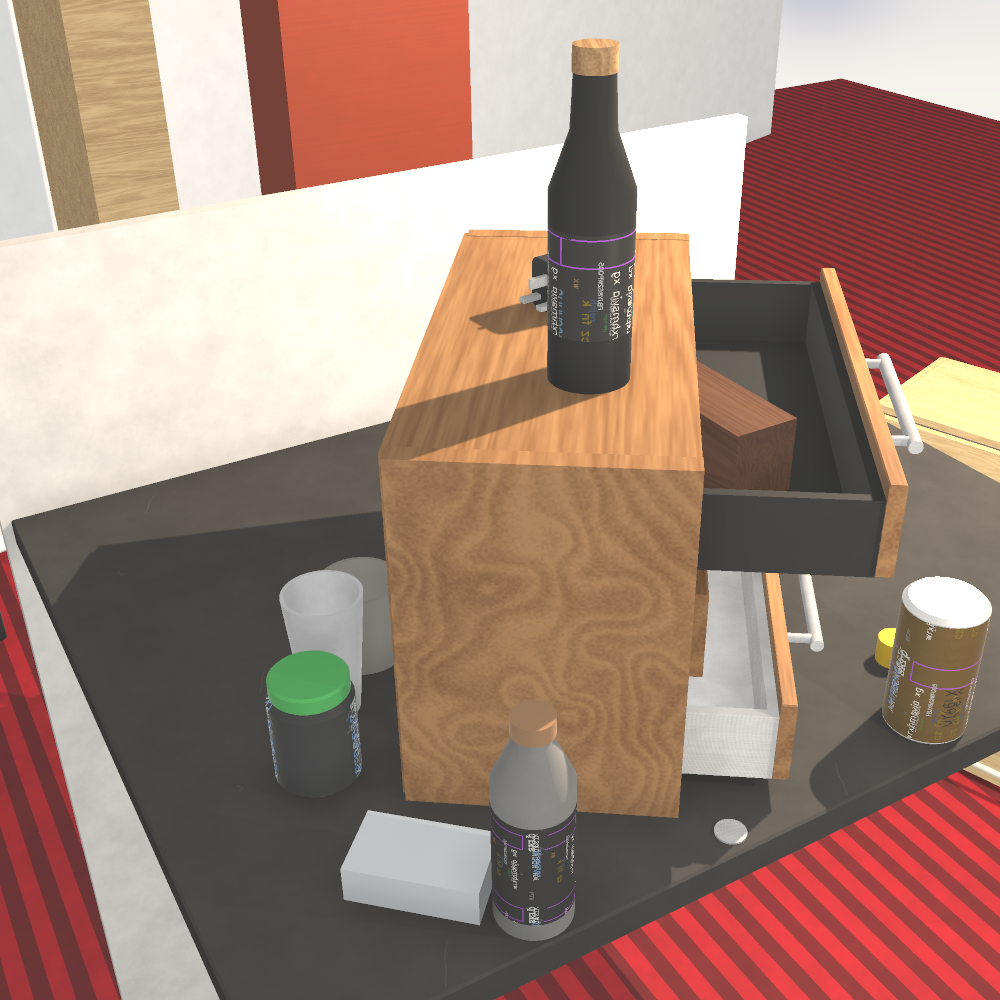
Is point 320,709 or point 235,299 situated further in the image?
point 235,299

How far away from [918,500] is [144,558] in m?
0.800

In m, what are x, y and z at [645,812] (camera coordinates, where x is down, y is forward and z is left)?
(0.233, 0.946, -0.109)

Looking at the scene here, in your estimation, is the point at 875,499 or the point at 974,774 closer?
the point at 875,499

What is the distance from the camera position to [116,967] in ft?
5.512

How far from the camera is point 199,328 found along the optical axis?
1.339m

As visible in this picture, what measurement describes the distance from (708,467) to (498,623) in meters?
0.202

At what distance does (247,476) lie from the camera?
1402 mm

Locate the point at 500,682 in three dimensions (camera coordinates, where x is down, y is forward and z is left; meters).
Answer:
(0.129, 0.897, 0.000)

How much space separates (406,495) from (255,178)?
10.212 ft

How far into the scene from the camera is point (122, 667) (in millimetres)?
1112

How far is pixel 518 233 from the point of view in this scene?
118.8 centimetres

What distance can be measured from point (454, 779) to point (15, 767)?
1.561 m

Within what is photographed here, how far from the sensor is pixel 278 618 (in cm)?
117.1

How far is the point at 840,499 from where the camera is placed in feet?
2.711

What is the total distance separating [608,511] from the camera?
0.816 m

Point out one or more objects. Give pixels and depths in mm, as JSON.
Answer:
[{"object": "can", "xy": [935, 659], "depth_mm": 964}, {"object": "cup", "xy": [329, 628], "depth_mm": 986}]
